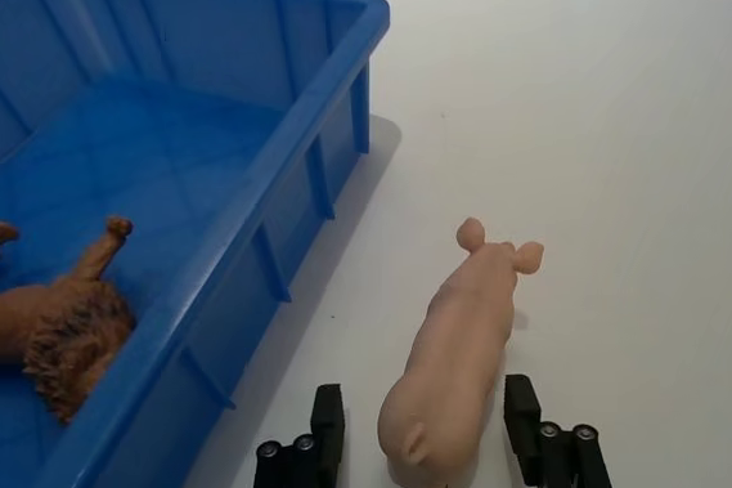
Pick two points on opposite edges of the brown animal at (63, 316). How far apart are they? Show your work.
Physical size ≈ 5.9 cm
Opposite edges: (25, 372), (129, 222)
Size in pixels = √((129 - 25)² + (372 - 222)²) = 183 px
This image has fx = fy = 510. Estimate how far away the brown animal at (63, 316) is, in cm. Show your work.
Depth = focal length × physical size / size in pixels = 510 × 5.9 / 183 = 16.4 cm
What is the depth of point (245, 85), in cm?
26.7
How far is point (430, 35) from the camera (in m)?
0.332
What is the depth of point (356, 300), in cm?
21.1
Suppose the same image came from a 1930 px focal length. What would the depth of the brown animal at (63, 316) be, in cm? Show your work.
Depth = focal length × physical size / size in pixels = 1930 × 5.9 / 183 = 62.2 cm
